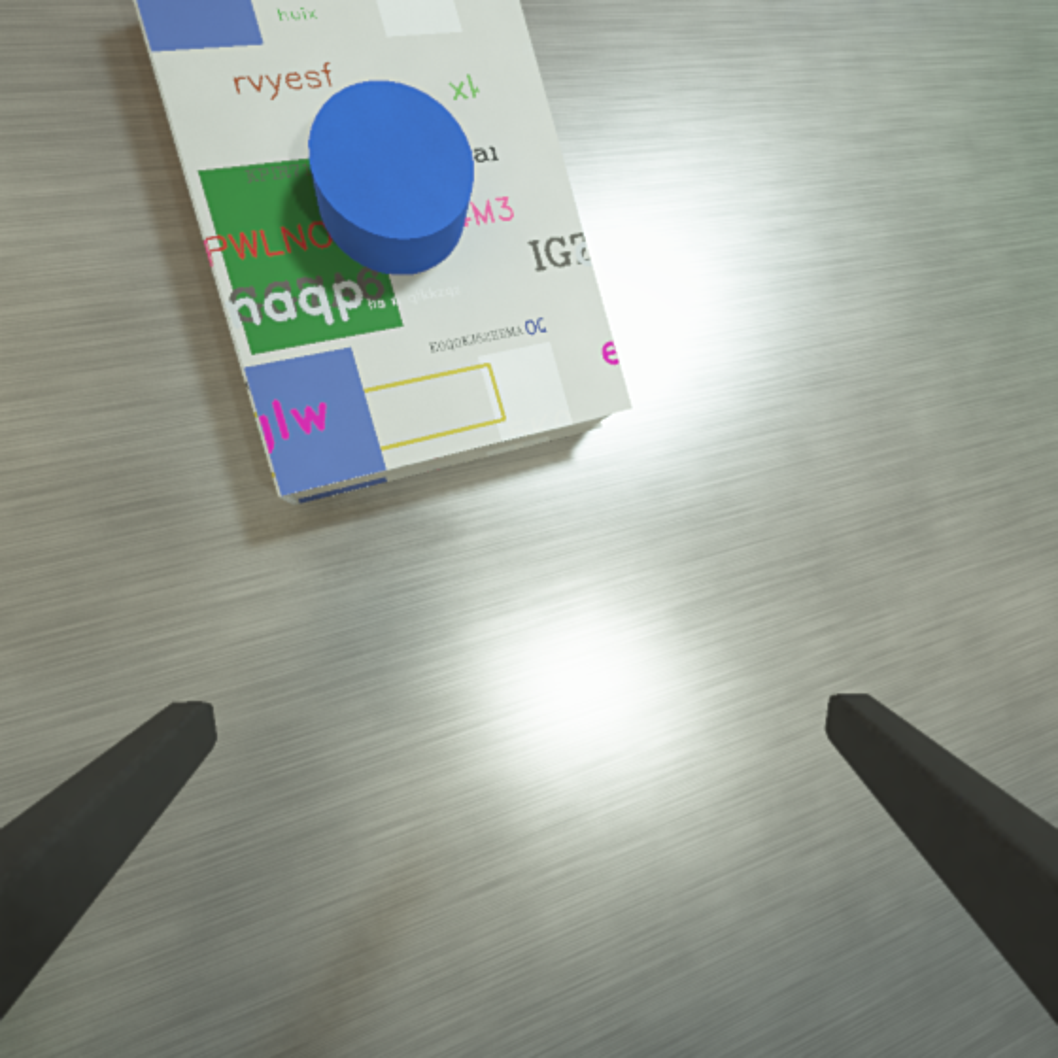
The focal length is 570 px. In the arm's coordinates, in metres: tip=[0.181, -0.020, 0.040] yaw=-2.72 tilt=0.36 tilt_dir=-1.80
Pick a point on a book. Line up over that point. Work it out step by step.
Book: pixel (344, 322)
Where the gripper would land: (448, 627)
Offset right in the image ≈ -0.038 m
Offset up in the image ≈ 0.107 m
Image right, in the arm's axes = (cos(yaw), sin(yaw)) = (cos(-2.72), sin(-2.72)) = (-0.912, -0.409)
Image up, in the arm's axes = (-sin(yaw), cos(yaw)) = (0.409, -0.912)
Move = offset right · image right + offset up · image up = -0.038 · (-0.912, -0.409) + 0.107 · (0.409, -0.912) = (0.078, -0.082) m
Goal = tip + move = (0.181, -0.020) + (0.078, -0.082) = (0.259, -0.102) m
Length of the move = √(0.078² + (-0.082)²) = 0.113 m
Already lined up (within 0.02 m)? 0.113 ≥ 0.02, so no
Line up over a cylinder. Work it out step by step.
Cylinder: pixel (392, 176)
Where the gripper would land: (448, 627)
Offset right in the image ≈ -0.022 m
Offset up in the image ≈ 0.144 m
Image right, in the arm's axes = (cos(yaw), sin(yaw)) = (cos(-2.72), sin(-2.72)) = (-0.912, -0.409)
Image up, in the arm's axes = (-sin(yaw), cos(yaw)) = (0.409, -0.912)
Move = offset right · image right + offset up · image up = -0.022 · (-0.912, -0.409) + 0.144 · (0.409, -0.912) = (0.079, -0.122) m
Goal = tip + move = (0.181, -0.020) + (0.079, -0.122) = (0.260, -0.142) m
Length of the move = √(0.079² + (-0.122)²) = 0.145 m
Already lined up (within 0.02 m)? 0.145 ≥ 0.02, so no
